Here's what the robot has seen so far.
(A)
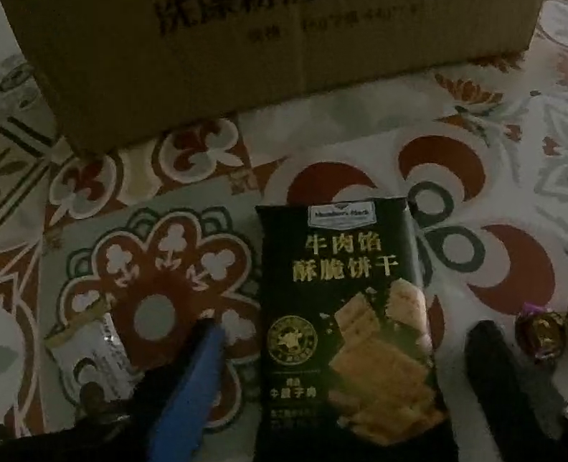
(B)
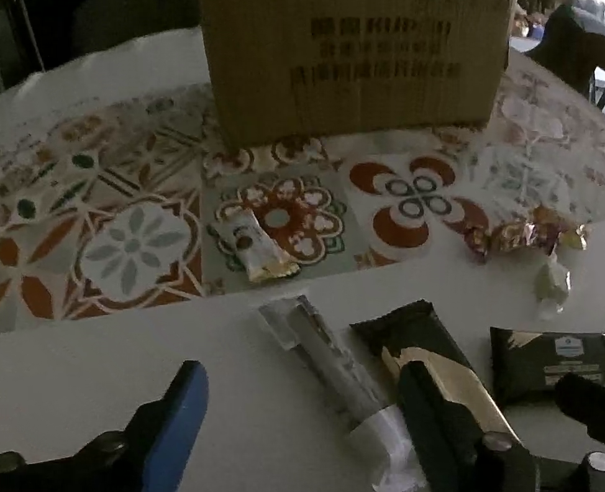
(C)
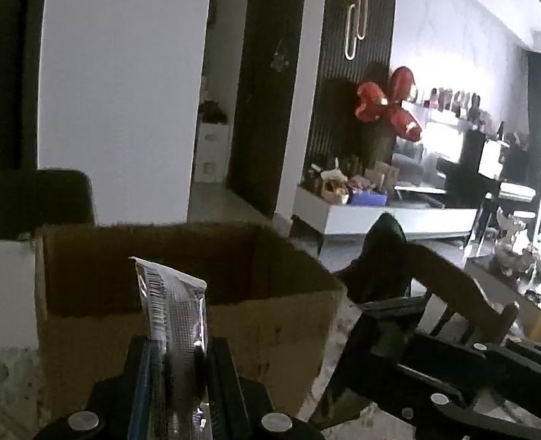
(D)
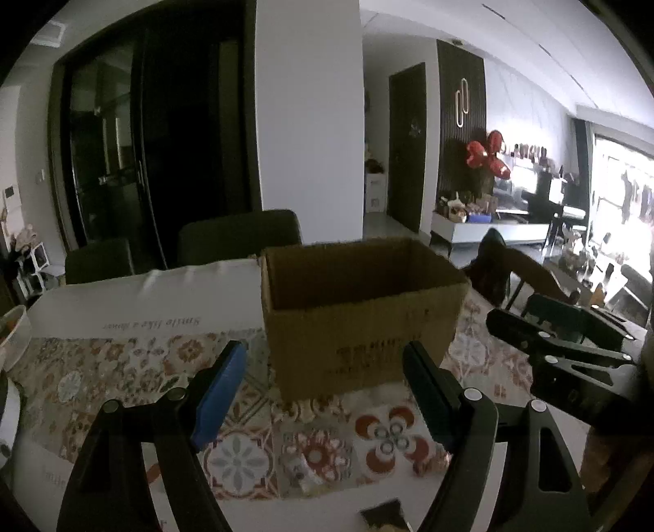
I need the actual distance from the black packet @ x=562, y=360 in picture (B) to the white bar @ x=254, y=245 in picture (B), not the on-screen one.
My estimate is 16.5 cm.
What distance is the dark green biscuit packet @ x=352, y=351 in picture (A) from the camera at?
I'd say 11.0 cm.
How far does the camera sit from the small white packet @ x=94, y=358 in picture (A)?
Depth: 11.9 cm.
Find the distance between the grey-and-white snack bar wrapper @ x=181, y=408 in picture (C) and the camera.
I'd say 10.7 cm.
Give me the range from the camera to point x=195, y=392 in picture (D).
Around 7.2 cm.
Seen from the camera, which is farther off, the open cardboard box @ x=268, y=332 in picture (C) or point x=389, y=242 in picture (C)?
Point x=389, y=242 in picture (C), I'd say.
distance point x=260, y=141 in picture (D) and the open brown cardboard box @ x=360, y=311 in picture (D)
They're about 123.3 cm apart.
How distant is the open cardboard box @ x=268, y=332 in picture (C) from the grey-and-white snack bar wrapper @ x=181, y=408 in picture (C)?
Roughly 17.0 cm.
